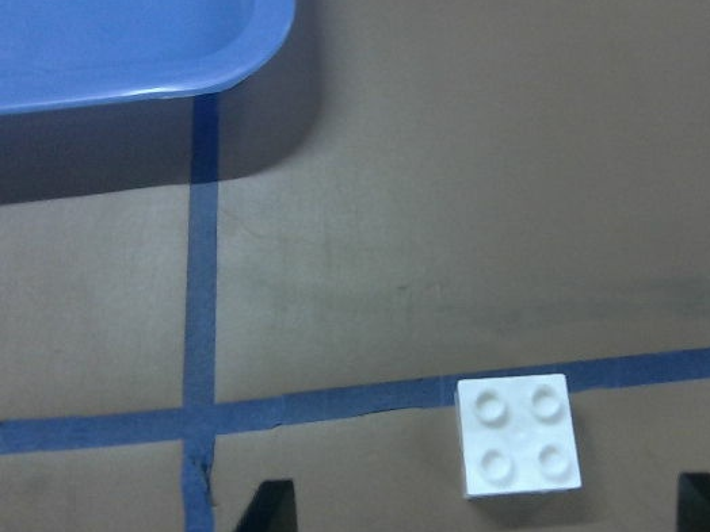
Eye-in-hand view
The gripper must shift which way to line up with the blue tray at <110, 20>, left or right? Left
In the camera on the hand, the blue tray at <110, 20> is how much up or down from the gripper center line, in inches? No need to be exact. 6 inches up
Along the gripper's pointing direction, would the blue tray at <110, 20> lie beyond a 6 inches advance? Nope
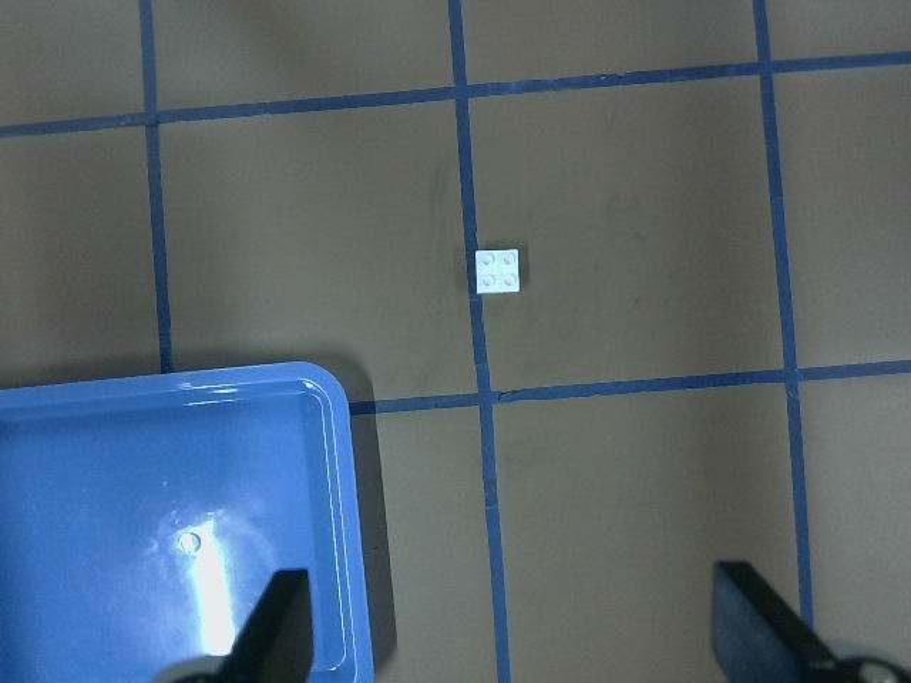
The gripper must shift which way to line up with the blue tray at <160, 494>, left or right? Left
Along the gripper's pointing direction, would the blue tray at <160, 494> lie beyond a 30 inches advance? Nope
